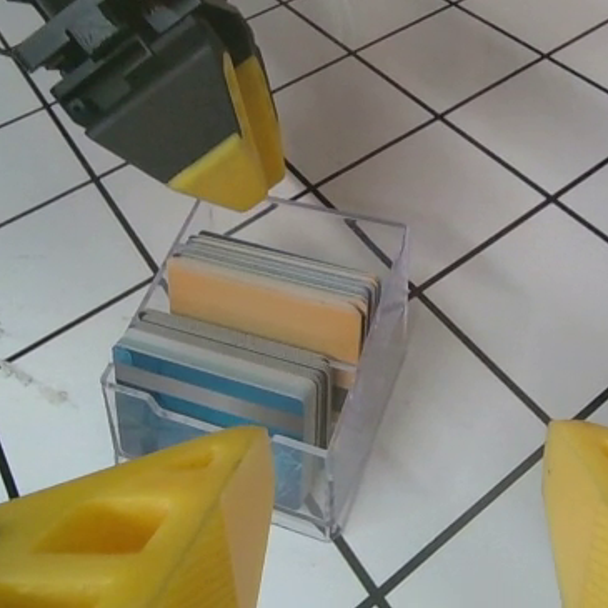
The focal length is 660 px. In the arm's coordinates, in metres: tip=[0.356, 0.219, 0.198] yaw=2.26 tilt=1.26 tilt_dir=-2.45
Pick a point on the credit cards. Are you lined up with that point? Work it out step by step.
Credit cards: pixel (270, 294)
Where the gripper would land if lowered vertically: below the picture
Gap right in the picture ≈ -0.056 m
Gap up in the picture ≈ 0.124 m
Picture right, in the arm's axes = (cos(yaw), sin(yaw)) = (cos(2.26), sin(2.26)) = (-0.636, 0.772)
Picture up, in the arm's axes = (-sin(yaw), cos(yaw)) = (-0.772, -0.636)
Move = gap right × picture right + gap up × picture up = -0.056 × (-0.636, 0.772) + 0.124 × (-0.772, -0.636) = (-0.060, -0.122) m
Goal = tip + move = (0.356, 0.219) + (-0.060, -0.122) = (0.296, 0.097) m
Distance to move = √((-0.060)² + (-0.122)²) = 0.136 m
Lined up (within 0.02 m)? 0.136 ≥ 0.02, so no
